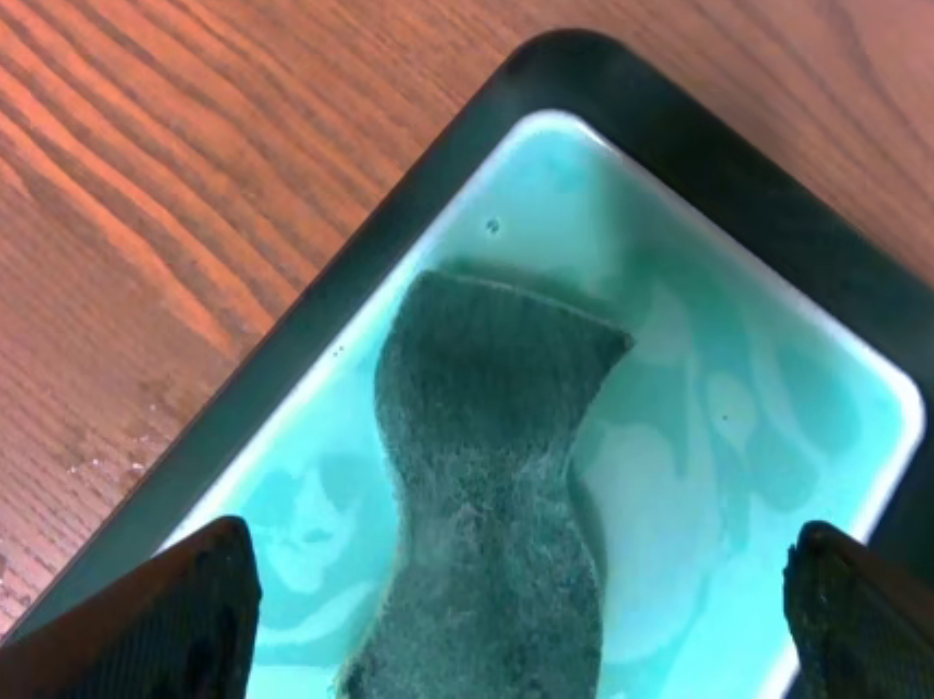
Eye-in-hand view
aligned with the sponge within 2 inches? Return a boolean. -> true
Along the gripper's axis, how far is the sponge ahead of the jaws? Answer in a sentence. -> Looking down the gripper's axis, the fingertips are behind the sponge by 3.6 inches.
